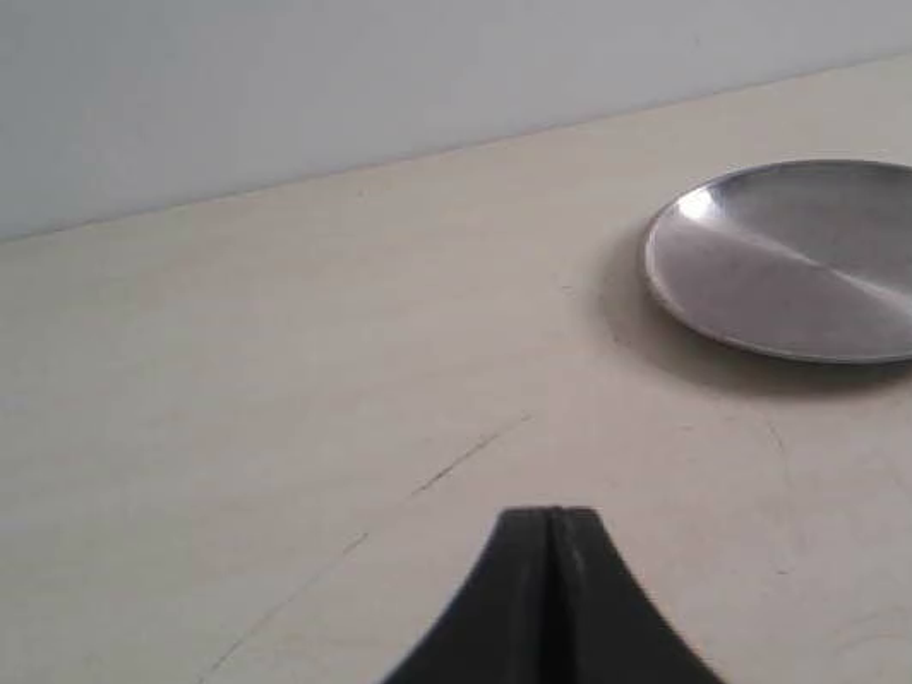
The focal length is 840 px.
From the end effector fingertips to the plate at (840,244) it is 403 mm.
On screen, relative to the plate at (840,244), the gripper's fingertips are lower.
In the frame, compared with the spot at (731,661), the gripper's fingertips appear higher.
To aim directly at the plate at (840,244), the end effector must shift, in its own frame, down.
